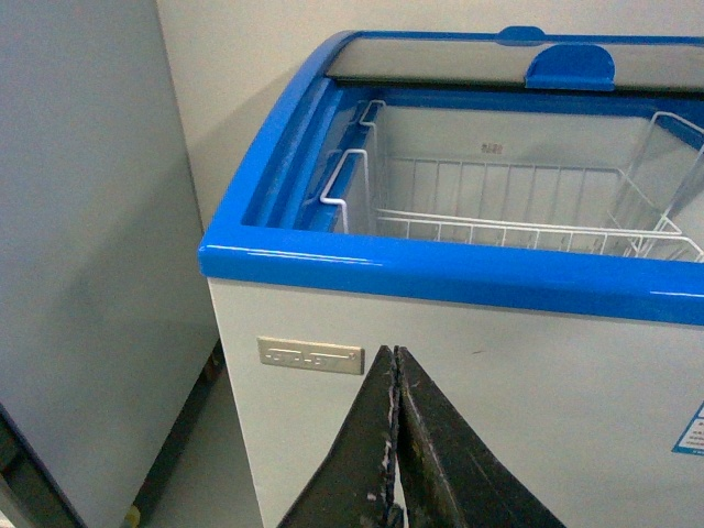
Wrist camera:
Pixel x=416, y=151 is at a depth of 0.728m.
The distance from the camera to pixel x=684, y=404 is 0.257m.
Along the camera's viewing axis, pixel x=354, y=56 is 0.511m out.
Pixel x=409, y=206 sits 0.784m from the camera.
